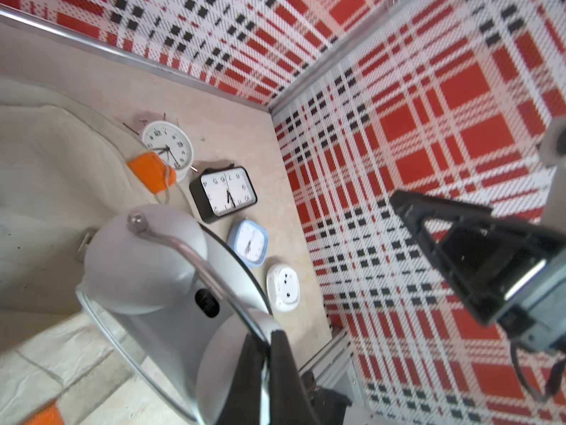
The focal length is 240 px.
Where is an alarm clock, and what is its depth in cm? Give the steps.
Pixel: (221, 189)
Opposite edges: (213, 169), (231, 213)
Size in the image = sqrt((231 - 213)^2 + (213 - 169)^2) = 48 px
Actual size: about 10.1 cm
Depth = focal length * actual size / size in the image = 240 * 10.1 / 48 = 50.5 cm
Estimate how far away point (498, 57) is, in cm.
47.7
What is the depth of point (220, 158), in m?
0.61
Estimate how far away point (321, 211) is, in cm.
77.9
